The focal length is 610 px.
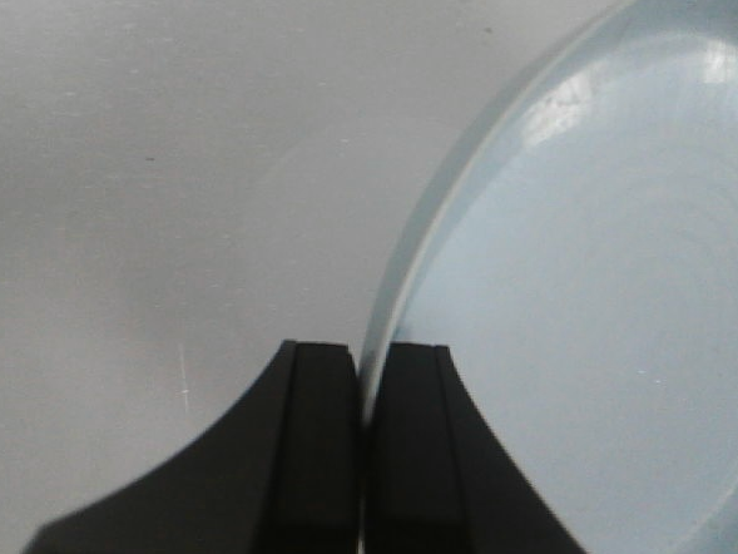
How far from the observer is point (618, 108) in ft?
0.445

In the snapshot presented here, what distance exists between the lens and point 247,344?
224 millimetres

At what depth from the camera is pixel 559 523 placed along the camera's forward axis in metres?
0.074

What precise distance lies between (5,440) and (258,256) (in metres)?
0.101

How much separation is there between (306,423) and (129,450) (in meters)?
0.151

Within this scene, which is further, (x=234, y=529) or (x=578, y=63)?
(x=578, y=63)

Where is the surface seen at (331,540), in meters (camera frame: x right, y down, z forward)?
(-0.004, 0.030, 0.072)

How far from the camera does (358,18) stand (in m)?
0.222

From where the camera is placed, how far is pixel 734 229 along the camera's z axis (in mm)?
156

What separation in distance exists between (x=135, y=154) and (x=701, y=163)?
6.64 inches

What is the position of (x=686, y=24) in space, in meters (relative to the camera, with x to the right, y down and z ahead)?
(0.070, -0.056, 0.134)

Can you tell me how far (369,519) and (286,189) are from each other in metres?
0.157

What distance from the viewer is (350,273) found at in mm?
232

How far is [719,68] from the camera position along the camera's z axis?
14.1cm

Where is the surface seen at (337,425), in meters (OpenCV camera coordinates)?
(-0.005, 0.021, 0.090)

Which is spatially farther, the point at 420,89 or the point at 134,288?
the point at 420,89

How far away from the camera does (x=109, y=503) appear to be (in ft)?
0.231

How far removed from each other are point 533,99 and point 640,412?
0.086 meters

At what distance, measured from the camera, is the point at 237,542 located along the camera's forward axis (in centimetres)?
6.3

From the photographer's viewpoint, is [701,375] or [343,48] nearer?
[701,375]

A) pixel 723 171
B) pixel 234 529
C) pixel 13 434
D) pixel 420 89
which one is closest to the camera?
pixel 234 529

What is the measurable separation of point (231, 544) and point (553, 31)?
0.238 meters

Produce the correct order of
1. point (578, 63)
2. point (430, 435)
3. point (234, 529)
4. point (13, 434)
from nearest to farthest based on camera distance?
point (234, 529)
point (430, 435)
point (578, 63)
point (13, 434)
